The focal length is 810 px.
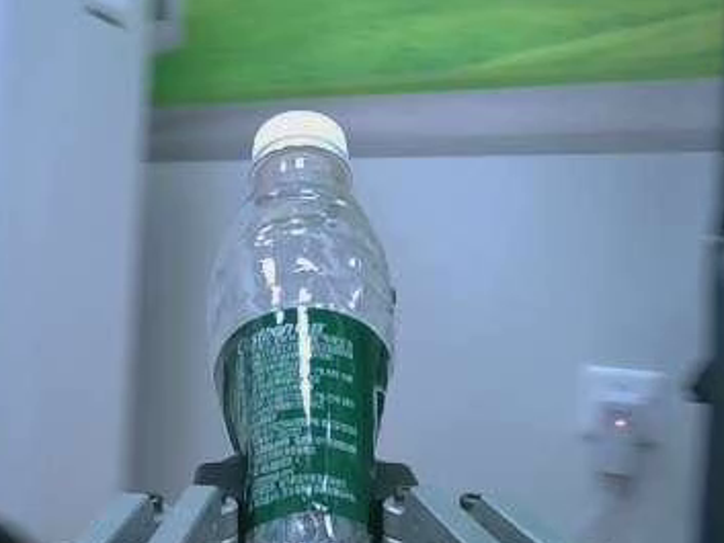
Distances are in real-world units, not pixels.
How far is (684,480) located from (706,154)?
0.38 metres

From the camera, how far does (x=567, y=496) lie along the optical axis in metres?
1.01

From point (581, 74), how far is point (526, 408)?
16.43 inches

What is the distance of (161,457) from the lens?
121.2cm

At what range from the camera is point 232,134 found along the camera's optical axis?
1188mm

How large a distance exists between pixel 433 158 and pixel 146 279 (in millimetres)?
477

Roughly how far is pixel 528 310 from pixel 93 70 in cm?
60.0

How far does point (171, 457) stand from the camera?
47.50 inches

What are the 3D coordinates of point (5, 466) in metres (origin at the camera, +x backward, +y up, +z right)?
(-0.786, -0.202, -0.369)

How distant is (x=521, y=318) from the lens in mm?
1038

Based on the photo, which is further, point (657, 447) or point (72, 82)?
point (657, 447)

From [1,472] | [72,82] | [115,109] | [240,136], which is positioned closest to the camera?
[1,472]

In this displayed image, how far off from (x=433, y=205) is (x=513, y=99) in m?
0.17

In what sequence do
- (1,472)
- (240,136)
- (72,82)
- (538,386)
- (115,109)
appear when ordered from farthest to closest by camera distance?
(240,136) → (538,386) → (115,109) → (72,82) → (1,472)

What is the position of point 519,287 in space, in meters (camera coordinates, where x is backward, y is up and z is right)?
(-1.041, -0.022, 0.195)

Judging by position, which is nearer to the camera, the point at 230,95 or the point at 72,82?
the point at 72,82

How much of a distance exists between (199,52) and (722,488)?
0.91m

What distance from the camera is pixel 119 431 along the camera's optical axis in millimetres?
977

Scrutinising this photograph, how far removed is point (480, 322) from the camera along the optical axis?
1056 millimetres

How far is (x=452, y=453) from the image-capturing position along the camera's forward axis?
41.82 inches

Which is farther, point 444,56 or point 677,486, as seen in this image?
point 444,56

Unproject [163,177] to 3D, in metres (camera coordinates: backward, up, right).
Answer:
(-1.226, 0.147, -0.310)

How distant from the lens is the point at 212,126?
120.1 cm
